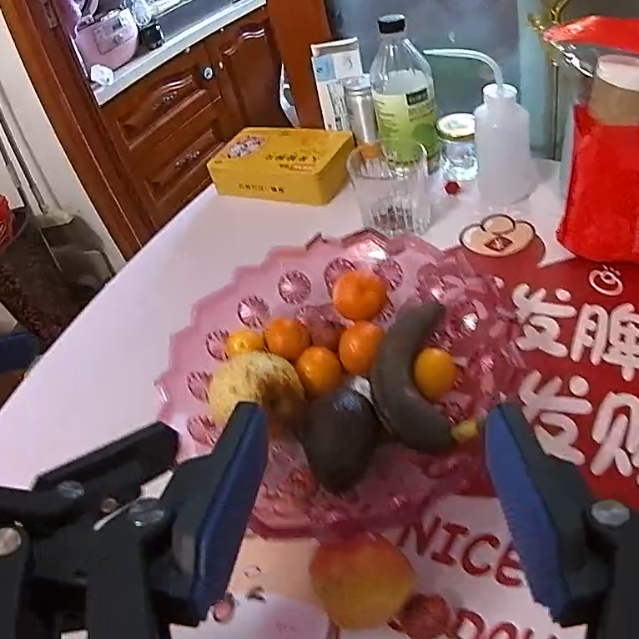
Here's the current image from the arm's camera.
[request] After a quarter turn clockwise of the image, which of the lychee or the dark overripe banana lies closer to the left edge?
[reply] The lychee
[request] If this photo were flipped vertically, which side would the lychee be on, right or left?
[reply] Right
